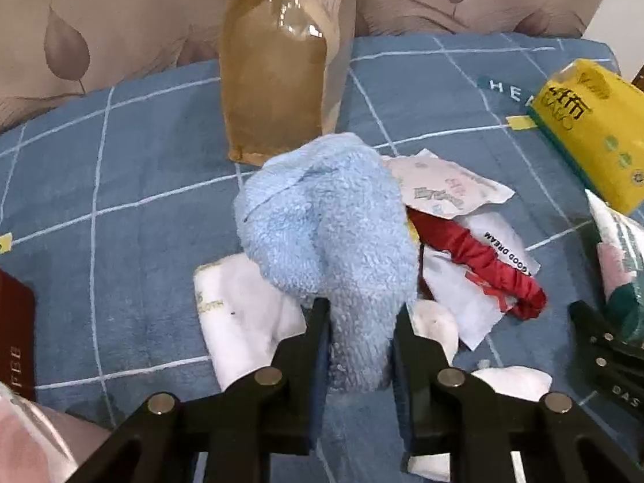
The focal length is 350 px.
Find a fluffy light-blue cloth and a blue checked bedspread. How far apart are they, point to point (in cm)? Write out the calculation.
Fluffy light-blue cloth: at (330, 219), depth ≈ 13.1 cm
Blue checked bedspread: at (122, 185), depth ≈ 23.5 cm
Gap in the image plane ≈ 17.8 cm
Depth gap = 23.5 − 13.1 = 10.4 cm
Straight-line distance = √(gap in the image plane² + depth gap²) = √(17.8² + 10.4²) = 20.6 cm
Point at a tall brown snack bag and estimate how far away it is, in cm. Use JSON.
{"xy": [284, 46], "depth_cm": 17.4}
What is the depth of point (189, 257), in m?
0.21
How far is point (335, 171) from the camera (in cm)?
13.6
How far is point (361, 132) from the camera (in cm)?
29.0
